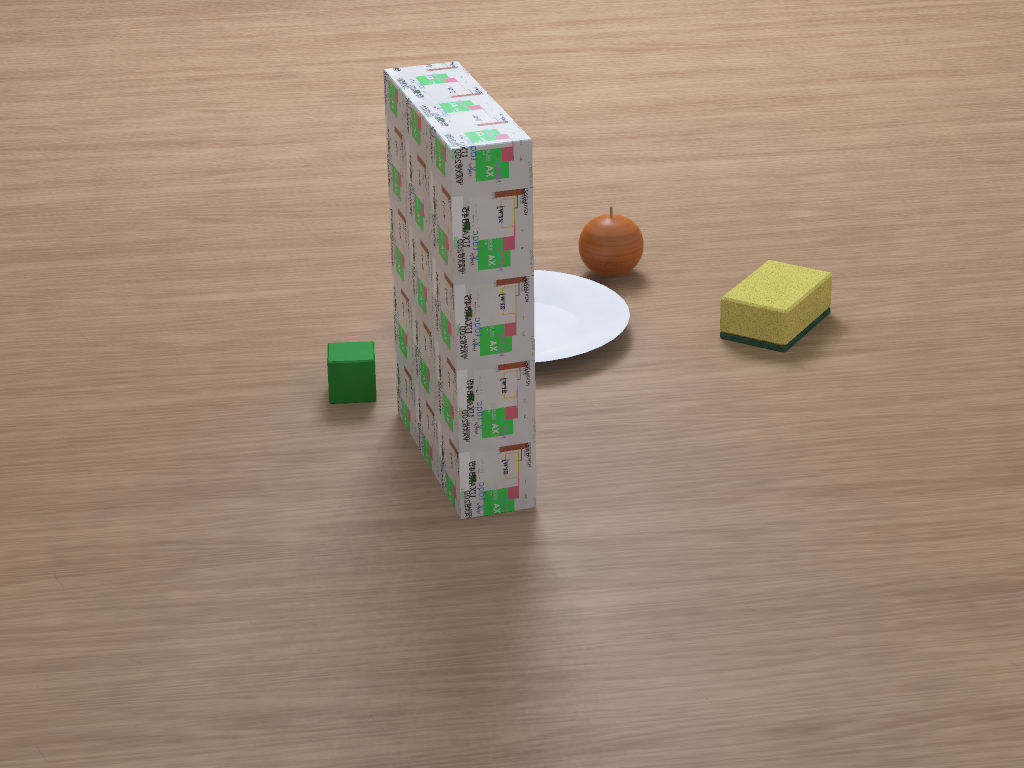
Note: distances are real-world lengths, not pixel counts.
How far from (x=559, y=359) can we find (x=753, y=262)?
0.283m

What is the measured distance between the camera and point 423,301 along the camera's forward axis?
1702mm

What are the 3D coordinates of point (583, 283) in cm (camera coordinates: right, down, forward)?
(6.6, -9.2, 205.0)

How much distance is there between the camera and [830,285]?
6.570ft

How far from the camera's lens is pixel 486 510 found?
1.689 metres

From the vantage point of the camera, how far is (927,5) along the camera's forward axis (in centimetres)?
289.2

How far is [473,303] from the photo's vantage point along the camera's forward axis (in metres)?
1.612

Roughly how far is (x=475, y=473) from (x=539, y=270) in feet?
1.451

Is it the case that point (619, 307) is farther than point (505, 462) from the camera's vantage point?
Yes

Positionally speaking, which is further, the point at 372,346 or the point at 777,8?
the point at 777,8

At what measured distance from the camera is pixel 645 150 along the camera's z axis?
2414 mm

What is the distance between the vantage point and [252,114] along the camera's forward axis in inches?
100.08

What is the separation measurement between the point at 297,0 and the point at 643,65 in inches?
21.08

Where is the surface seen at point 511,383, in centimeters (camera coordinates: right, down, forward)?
(0.0, 0.0, 164.9)

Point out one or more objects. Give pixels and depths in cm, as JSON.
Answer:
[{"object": "sponge", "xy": [775, 306], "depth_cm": 193.6}, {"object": "box", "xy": [463, 285], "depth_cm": 160.4}]

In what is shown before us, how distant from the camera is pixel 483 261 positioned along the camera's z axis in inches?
63.02

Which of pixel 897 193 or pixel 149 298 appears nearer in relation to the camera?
pixel 149 298

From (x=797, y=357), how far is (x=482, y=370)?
0.402 metres
